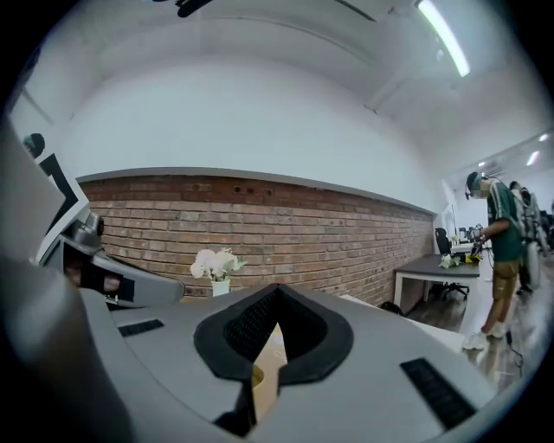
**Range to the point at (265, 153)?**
Roughly 69 cm.

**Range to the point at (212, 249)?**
Roughly 67 cm.

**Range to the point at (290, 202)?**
Roughly 84 cm.

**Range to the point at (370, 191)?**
Roughly 89 cm.

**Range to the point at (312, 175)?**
Roughly 75 cm.

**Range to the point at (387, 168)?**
Roughly 104 cm.

